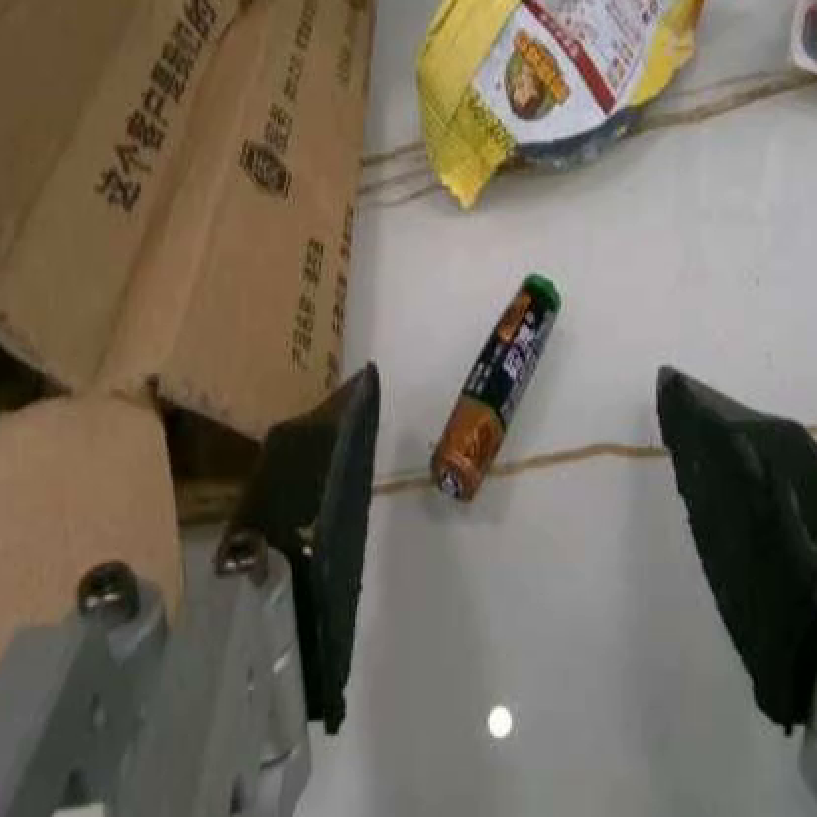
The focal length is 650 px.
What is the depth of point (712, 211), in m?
0.158
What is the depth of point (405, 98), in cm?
20.5
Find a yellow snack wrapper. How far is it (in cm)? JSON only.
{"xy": [587, 28], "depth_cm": 16.6}
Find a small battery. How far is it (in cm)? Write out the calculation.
Pixel: (494, 389)
Endpoints: (470, 373), (521, 396)
Span in the image = √((521 − 470)² + (396 − 373)²) = 56 px
Physical span ≈ 1.1 cm
Depth = focal length × physical span / span in the image = 650 × 1.1 / 56 = 12.8 cm
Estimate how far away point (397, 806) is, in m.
0.101
